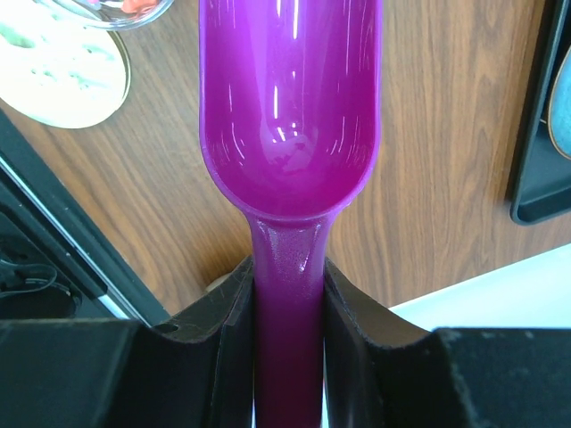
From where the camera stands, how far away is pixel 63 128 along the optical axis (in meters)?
0.253

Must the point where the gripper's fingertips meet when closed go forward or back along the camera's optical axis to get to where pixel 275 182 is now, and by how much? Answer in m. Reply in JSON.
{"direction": "back", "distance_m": 0.033}

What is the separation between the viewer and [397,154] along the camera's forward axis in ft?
1.112

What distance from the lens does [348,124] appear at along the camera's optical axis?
0.116 metres

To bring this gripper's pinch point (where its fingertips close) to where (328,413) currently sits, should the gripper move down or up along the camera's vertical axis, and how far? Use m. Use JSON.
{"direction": "down", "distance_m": 0.036}

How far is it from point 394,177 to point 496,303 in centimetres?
32.3

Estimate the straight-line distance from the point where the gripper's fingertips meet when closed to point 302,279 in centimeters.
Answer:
4.1

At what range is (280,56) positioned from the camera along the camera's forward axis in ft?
0.372

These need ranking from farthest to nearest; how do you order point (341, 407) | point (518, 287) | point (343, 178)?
point (518, 287) → point (343, 178) → point (341, 407)

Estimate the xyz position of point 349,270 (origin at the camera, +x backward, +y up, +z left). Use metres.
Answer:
(-0.430, -0.062, -0.069)

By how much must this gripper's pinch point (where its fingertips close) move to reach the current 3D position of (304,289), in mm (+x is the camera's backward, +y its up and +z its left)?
(41, -4, -5)

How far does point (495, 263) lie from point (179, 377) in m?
0.543

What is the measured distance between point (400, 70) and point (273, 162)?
21.9 cm

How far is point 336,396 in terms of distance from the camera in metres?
0.079

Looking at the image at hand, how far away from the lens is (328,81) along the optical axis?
0.115 metres

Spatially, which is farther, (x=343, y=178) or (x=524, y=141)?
(x=524, y=141)

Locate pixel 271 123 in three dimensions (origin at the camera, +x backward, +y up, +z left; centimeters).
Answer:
(-11.9, 3.3, 0.7)

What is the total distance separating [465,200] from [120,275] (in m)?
0.391

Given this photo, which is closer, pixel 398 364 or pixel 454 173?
pixel 398 364

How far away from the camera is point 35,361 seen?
3.2 cm

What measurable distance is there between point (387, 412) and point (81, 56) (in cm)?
26.2

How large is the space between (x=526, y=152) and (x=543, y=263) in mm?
306

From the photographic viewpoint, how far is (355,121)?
4.52 inches

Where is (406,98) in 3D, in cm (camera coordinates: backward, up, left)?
(-30.4, 10.5, -9.9)

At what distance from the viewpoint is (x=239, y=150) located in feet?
0.382

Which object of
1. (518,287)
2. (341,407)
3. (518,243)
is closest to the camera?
(341,407)

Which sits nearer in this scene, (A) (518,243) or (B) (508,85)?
(B) (508,85)
